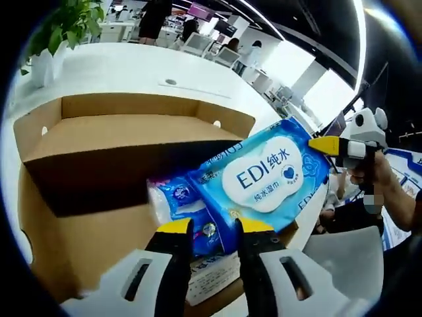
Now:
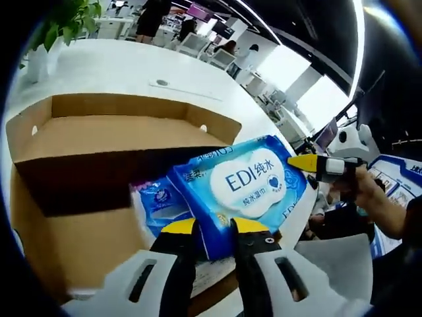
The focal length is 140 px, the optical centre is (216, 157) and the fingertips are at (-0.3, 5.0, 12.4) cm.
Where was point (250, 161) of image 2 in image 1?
[263, 154]
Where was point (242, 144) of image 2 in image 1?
[256, 135]
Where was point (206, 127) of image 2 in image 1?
[220, 123]
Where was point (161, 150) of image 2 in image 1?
[177, 145]
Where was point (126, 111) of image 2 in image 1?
[137, 110]
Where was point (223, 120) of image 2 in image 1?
[236, 115]
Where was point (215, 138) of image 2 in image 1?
[229, 133]
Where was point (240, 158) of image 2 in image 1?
[252, 152]
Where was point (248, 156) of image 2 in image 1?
[260, 149]
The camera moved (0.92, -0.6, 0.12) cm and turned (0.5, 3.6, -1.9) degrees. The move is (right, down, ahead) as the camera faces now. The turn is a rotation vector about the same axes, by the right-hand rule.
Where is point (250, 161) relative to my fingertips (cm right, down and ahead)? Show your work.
In image 1: (263, 154)
Lens distortion: small
Corrected for the turn = (263, 154) rotated by (-0.5, -3.6, 1.9) degrees = (253, 157)
Parallax in y = 157 - 161 = -4 px, too small to triangulate
Estimated depth: about 16.5 cm
Right of the camera: about 4.2 cm
Down from the camera: about 0.4 cm
Offset = (right, down, depth) - fingertips = (4.2, 0.4, 16.5) - (-0.3, 5.0, 12.4) = (4.5, -4.6, 4.1) cm
If I closed now, would that point be between the fingertips? no
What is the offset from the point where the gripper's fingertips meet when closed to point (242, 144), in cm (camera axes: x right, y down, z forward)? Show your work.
In image 1: (256, 135)
Lens distortion: small
Corrected for the turn = (256, 135) rotated by (-0.5, -3.6, 1.9) degrees = (247, 138)
Parallax in y = 138 - 144 = -6 px, too small to triangulate
Estimated depth: about 17.0 cm
Right of the camera = (x - centre x) * depth / focal length = (242 - 216) * 17.0 / 140 = 3.2 cm
Down from the camera = (y - centre y) * depth / focal length = (144 - 157) * 17.0 / 140 = -1.6 cm
Offset = (right, down, depth) - fingertips = (3.2, -1.6, 17.0) - (-0.3, 5.0, 12.4) = (3.5, -6.6, 4.6) cm
If I closed now, would that point be between the fingertips? no
